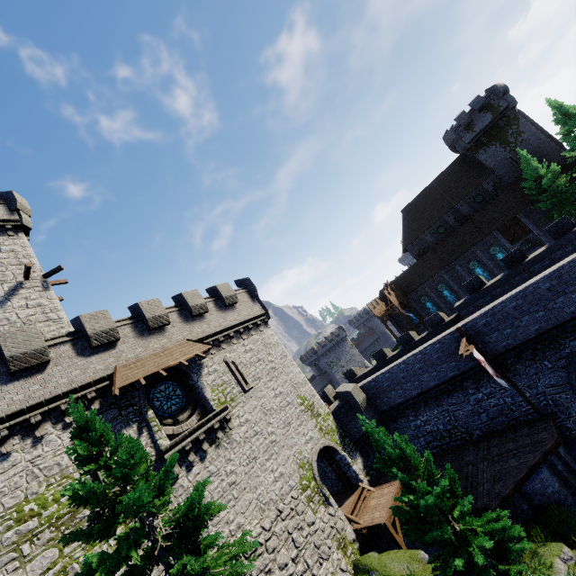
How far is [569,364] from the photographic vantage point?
655 inches

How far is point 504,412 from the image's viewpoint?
1891cm

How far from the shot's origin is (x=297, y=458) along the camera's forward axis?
701 inches

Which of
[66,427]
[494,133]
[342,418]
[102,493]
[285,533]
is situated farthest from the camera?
[494,133]

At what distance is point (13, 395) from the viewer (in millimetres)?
11492

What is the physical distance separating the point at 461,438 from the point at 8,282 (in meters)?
33.1

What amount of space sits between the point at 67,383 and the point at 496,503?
21.4 m

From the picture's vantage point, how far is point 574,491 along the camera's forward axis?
585 inches

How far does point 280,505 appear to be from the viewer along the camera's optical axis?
50.4 ft

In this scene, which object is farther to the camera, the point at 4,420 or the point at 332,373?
the point at 332,373

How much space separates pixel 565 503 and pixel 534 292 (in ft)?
35.0

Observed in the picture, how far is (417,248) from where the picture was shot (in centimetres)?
4569

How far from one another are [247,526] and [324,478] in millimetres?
9196

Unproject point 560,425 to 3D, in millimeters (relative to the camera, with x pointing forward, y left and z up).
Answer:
(17422, -16469, -8303)

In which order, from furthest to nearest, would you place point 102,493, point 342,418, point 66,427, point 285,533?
point 342,418 > point 285,533 > point 66,427 > point 102,493

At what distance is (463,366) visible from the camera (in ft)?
63.3

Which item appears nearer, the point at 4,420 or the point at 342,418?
the point at 4,420

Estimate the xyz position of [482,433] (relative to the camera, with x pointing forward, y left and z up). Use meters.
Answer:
(19.84, -13.43, -10.01)

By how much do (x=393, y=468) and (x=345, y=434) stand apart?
33.0 ft

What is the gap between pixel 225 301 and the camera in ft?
70.3

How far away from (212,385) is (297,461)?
6.97 m

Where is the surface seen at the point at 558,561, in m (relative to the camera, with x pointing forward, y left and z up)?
(10.96, -10.29, -10.40)

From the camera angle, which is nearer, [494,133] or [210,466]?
[210,466]
